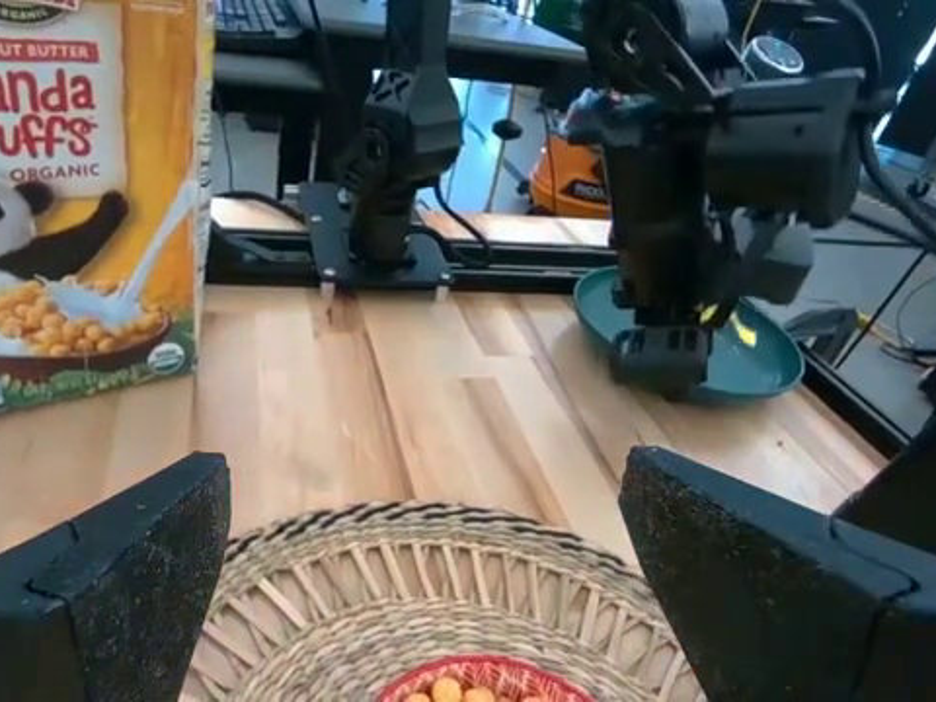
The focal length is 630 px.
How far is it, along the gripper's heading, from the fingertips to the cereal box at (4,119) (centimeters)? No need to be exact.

23 cm.

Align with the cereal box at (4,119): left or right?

Left.

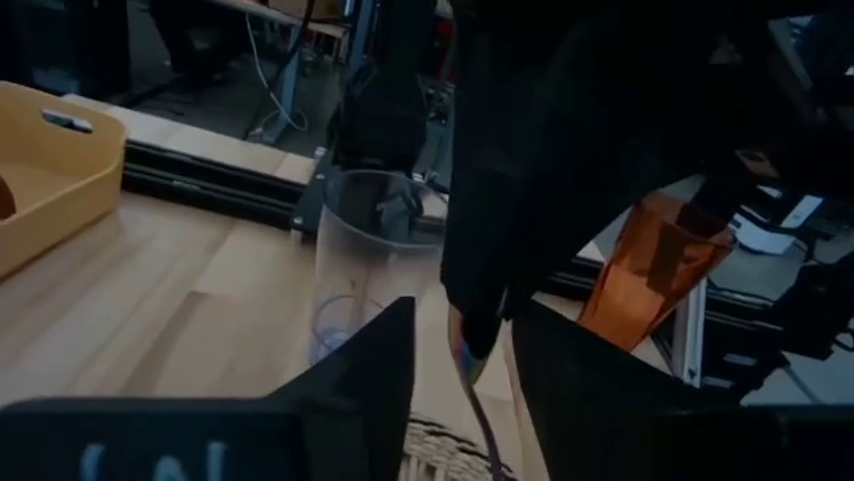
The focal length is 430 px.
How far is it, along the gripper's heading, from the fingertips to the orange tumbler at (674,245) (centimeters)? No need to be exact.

26 cm.

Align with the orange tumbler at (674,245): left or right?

Right.

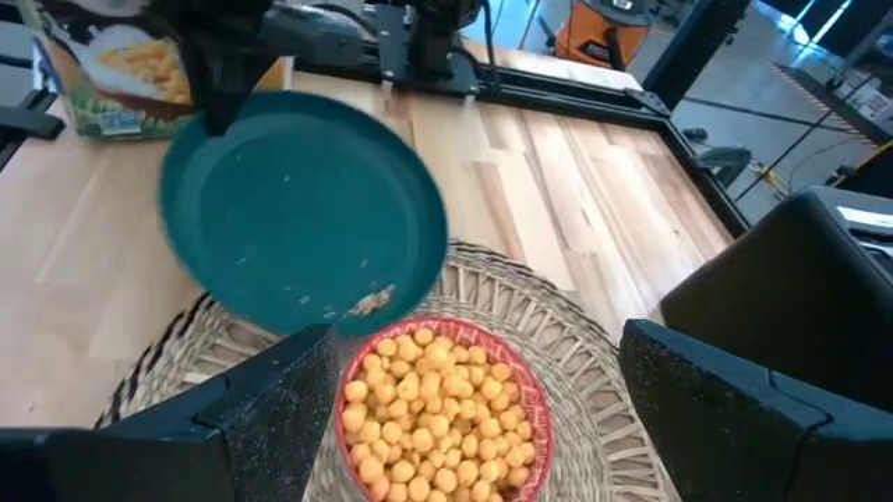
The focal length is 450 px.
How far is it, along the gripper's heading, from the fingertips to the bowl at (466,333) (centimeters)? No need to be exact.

16 cm.

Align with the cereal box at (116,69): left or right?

Left.

